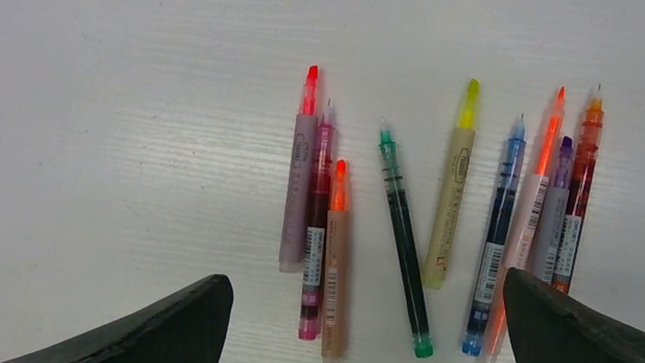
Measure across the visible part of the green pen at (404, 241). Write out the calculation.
True size ≈ 12.1 cm
Endpoints: (383, 120), (425, 357)
Size in the image = √((425 − 383)² + (357 − 120)²) = 241 px
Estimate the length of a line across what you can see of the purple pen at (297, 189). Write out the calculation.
True size ≈ 10.6 cm
Endpoints: (289, 271), (311, 66)
Size in the image = √((311 − 289)² + (271 − 66)²) = 206 px
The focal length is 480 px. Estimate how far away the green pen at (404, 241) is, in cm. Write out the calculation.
Distance = focal length × true size ÷ size in the image = 480 × 12.1 ÷ 241 = 24.1 cm
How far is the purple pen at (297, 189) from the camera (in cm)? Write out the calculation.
Distance = focal length × true size ÷ size in the image = 480 × 10.6 ÷ 206 = 24.7 cm
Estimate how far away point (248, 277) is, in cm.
25.1
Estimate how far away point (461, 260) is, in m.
0.242
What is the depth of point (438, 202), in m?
0.241
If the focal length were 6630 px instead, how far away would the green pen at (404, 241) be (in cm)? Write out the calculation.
Distance = focal length × true size ÷ size in the image = 6630 × 12.1 ÷ 241 = 332.9 cm
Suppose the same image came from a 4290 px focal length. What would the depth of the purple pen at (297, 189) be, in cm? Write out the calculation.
Distance = focal length × true size ÷ size in the image = 4290 × 10.6 ÷ 206 = 220.7 cm
